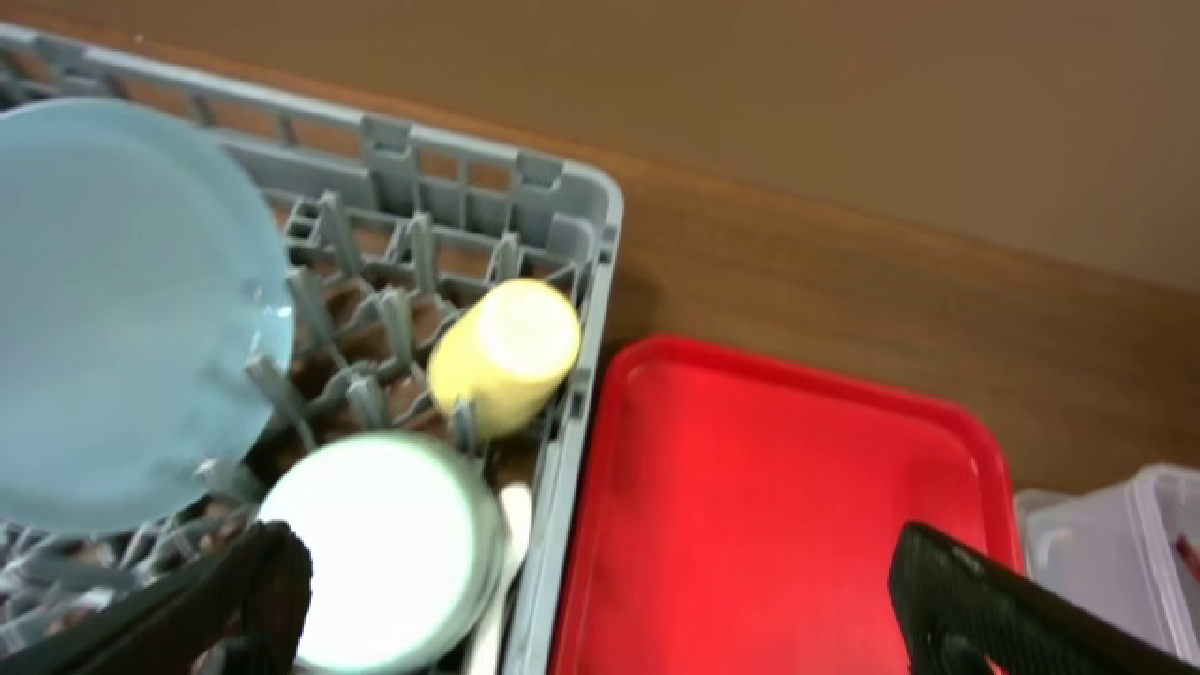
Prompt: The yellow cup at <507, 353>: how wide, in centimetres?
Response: roughly 8.7 centimetres

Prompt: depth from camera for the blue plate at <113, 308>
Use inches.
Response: roughly 10.8 inches

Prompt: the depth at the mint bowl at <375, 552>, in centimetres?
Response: roughly 26.4 centimetres

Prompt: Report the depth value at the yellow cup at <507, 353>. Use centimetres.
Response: roughly 30.4 centimetres

